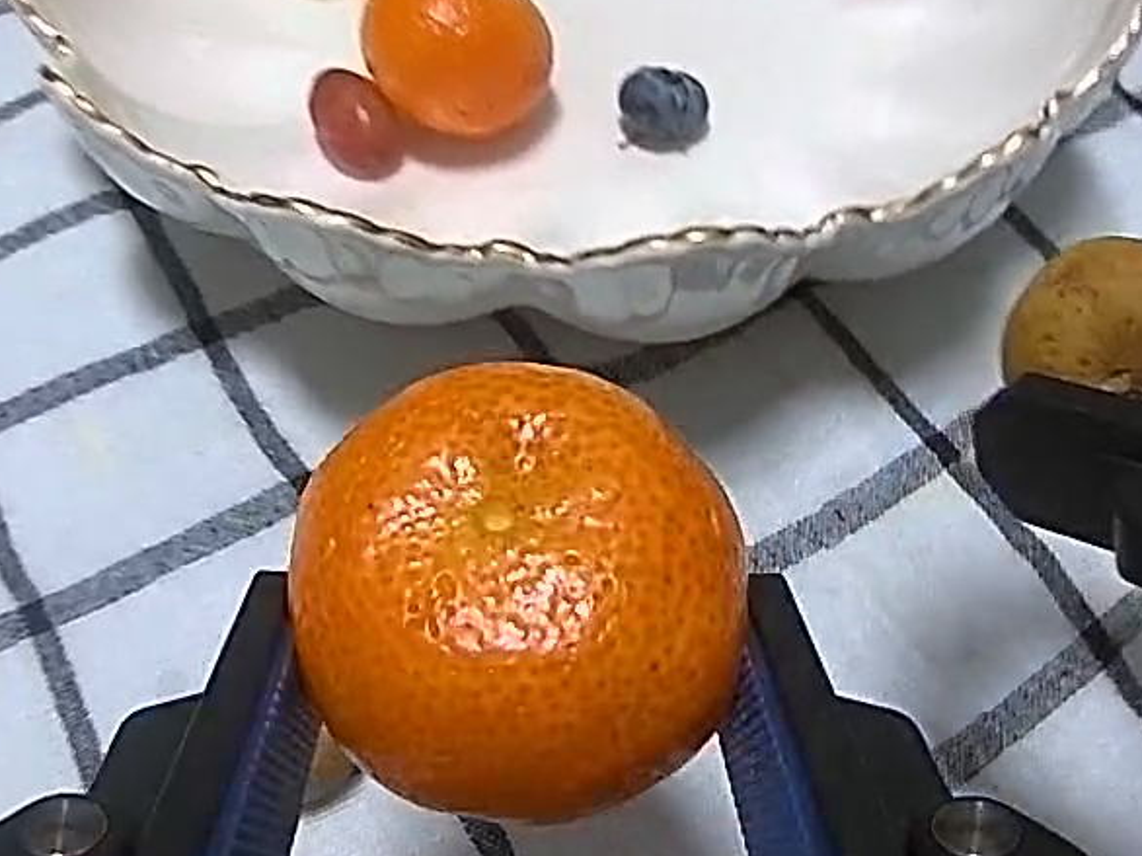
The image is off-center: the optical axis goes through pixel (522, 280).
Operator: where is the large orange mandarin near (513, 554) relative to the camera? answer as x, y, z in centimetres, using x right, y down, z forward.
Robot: (0.0, 2.1, 9.9)
